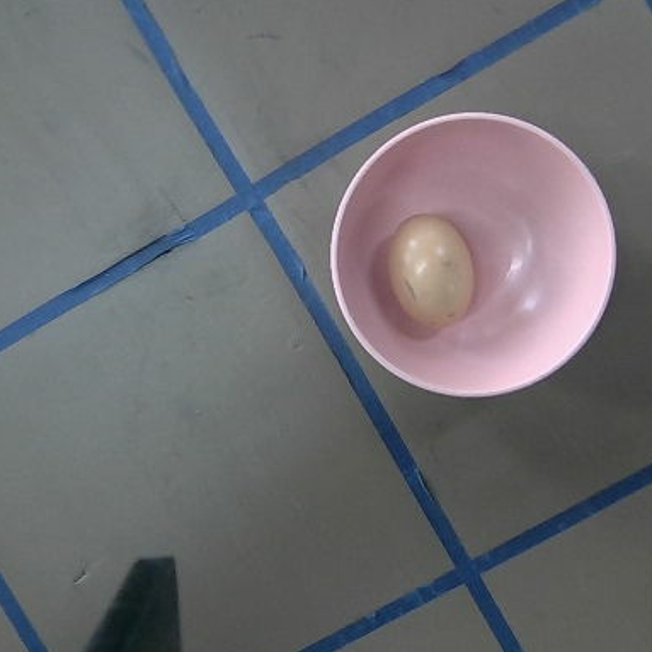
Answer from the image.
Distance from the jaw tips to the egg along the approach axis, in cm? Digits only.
23.6
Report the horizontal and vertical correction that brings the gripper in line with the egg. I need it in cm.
2.8 right, then 4.5 up
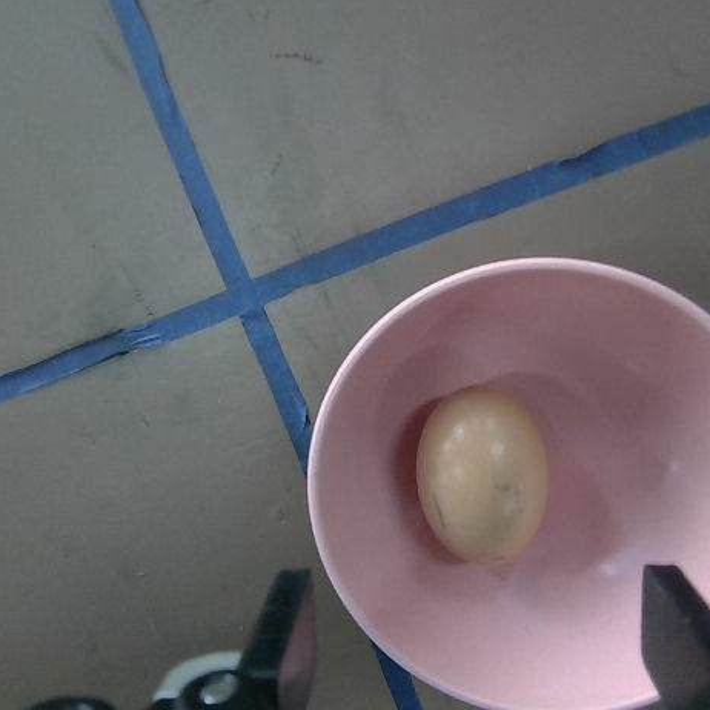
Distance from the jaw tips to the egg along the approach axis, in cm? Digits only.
6.1
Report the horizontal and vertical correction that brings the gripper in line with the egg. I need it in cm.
0.7 right, then 1.4 up
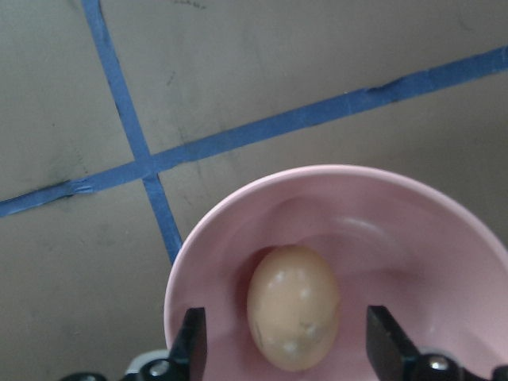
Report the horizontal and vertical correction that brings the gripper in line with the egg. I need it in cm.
0.4 right, then 1.2 up
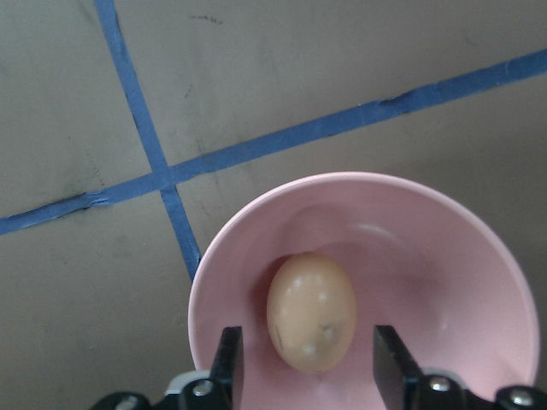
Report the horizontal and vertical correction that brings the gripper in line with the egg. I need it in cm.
0.4 right, then 1.3 up
